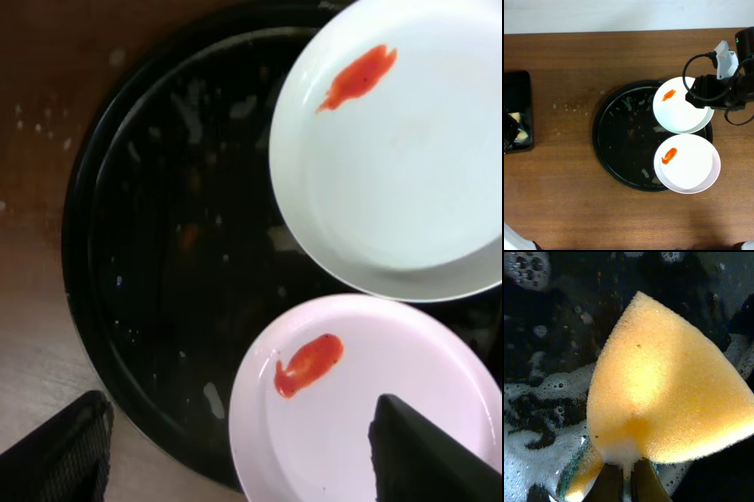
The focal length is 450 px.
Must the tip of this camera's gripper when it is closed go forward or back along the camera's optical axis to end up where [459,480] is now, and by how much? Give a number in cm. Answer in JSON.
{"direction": "back", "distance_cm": 3.4}

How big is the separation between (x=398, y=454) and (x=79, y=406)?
0.189 feet

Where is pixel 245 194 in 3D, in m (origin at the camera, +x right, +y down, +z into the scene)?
(-0.004, -0.043, 0.348)

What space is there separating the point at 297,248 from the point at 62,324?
0.251 meters

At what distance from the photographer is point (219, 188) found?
0.356 m

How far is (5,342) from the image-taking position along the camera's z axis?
46.9 cm

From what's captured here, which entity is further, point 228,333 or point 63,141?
point 63,141

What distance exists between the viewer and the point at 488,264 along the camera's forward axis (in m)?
0.266

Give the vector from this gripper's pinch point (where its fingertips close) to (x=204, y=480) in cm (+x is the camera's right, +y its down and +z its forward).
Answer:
(-3.7, 15.9, 28.6)

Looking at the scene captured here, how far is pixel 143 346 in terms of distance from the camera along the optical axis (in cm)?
39.2

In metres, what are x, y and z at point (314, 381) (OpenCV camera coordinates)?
(0.045, 0.094, 0.327)

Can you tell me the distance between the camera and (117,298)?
400 millimetres

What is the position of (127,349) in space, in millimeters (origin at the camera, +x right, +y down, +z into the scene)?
(-110, 87, 398)

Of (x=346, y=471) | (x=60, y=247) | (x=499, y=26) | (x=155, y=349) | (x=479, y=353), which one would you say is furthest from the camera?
(x=60, y=247)

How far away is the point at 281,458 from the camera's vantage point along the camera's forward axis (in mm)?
334

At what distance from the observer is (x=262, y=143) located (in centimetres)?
34.0

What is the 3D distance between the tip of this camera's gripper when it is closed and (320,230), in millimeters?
230

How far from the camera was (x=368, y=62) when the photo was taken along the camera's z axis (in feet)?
0.951

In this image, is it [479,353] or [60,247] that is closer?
[479,353]

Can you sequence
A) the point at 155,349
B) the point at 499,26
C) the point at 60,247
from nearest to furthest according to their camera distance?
1. the point at 499,26
2. the point at 155,349
3. the point at 60,247

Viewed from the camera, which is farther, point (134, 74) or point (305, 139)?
point (134, 74)

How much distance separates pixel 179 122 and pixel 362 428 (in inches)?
10.62

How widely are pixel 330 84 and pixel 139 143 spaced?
0.556ft

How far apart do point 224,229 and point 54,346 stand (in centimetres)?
22.1

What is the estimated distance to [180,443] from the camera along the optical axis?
1.232 ft

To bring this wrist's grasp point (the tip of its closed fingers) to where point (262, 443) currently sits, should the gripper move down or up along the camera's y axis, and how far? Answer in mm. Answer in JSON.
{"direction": "down", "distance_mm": 108}

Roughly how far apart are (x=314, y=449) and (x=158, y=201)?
0.228 metres
